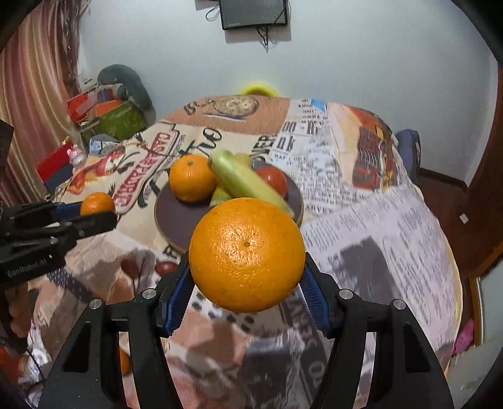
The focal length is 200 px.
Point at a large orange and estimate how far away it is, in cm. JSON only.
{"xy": [247, 254], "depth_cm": 8.5}
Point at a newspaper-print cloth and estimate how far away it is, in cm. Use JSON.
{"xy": [369, 230], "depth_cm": 21.0}
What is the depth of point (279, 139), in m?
0.38
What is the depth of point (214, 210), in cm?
10.2
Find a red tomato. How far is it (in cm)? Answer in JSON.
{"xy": [275, 178], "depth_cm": 23.4}
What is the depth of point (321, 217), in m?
0.23
